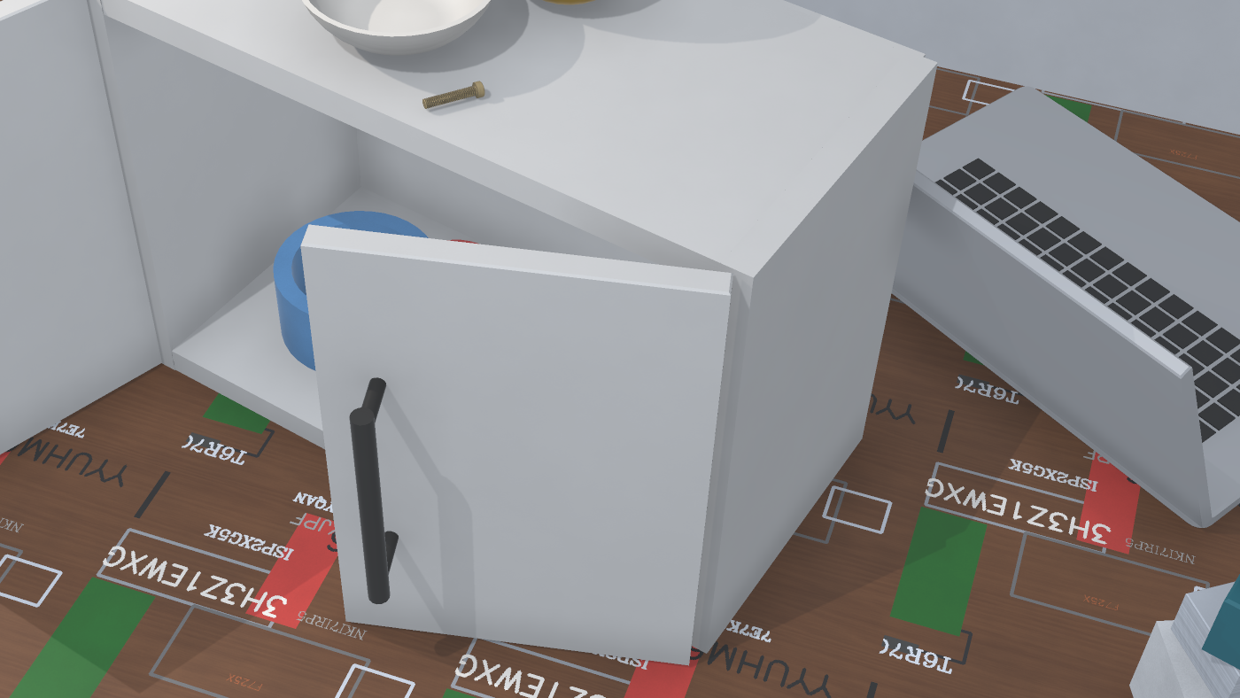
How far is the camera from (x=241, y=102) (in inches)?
40.94

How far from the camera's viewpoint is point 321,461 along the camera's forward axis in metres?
1.047

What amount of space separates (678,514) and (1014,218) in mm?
444

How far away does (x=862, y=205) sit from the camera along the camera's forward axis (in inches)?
34.06

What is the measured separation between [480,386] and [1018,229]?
508 millimetres

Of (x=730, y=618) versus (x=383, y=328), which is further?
(x=730, y=618)

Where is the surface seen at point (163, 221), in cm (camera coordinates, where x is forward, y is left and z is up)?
(102.2, 26.0, 7.3)

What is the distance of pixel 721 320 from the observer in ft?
2.525

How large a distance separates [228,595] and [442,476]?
0.183 meters

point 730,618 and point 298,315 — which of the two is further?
point 298,315

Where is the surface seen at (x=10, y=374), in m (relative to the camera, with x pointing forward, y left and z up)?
(1.008, 0.343, -0.014)

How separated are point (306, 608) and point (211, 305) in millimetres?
225

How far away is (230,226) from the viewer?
1.082 meters

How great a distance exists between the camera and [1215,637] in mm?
824

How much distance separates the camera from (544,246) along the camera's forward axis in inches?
44.42

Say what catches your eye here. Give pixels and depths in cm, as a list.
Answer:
- laptop (1059, 326): 93.6 cm

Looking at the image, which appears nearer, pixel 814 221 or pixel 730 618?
pixel 814 221

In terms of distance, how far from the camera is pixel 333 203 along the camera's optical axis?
117.3 cm
